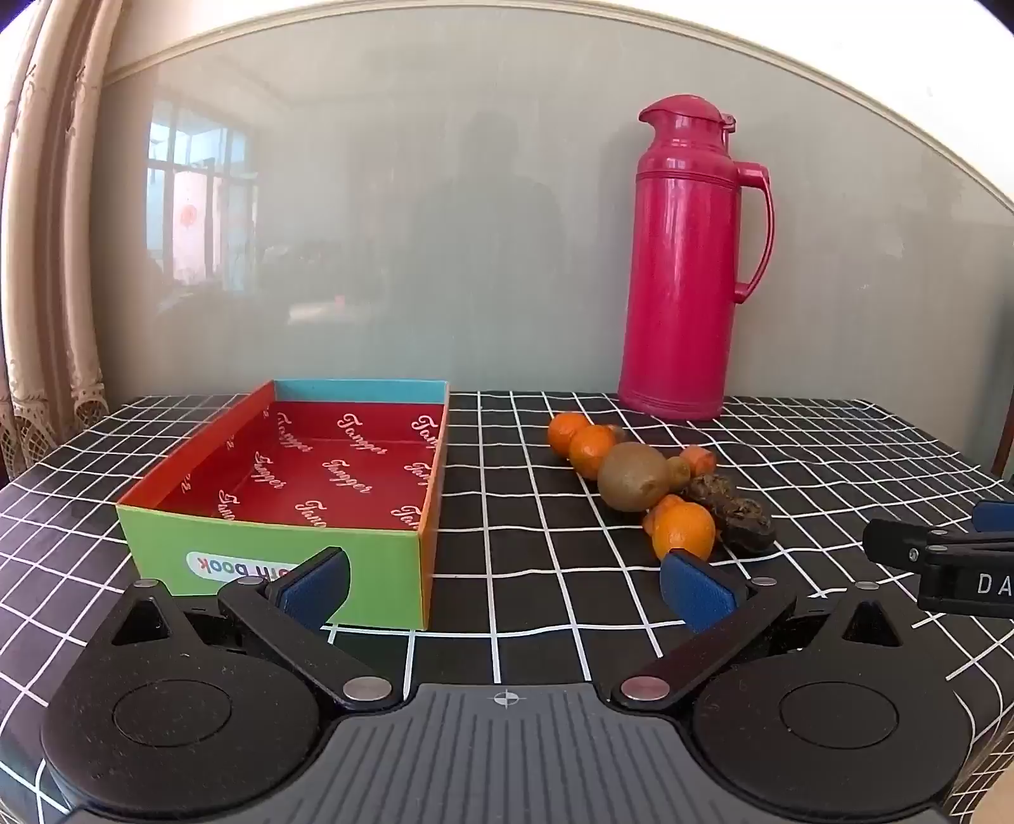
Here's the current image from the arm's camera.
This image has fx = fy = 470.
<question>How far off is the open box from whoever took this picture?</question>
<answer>Somewhere near 18.3 cm.</answer>
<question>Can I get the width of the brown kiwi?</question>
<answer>Somewhere near 4.8 cm.</answer>
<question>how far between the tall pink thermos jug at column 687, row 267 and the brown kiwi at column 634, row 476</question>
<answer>I get 29.6 cm.</answer>
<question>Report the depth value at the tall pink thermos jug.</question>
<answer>Its depth is about 46.7 cm.</answer>
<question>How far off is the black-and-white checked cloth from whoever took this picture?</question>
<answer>About 26.2 cm.</answer>
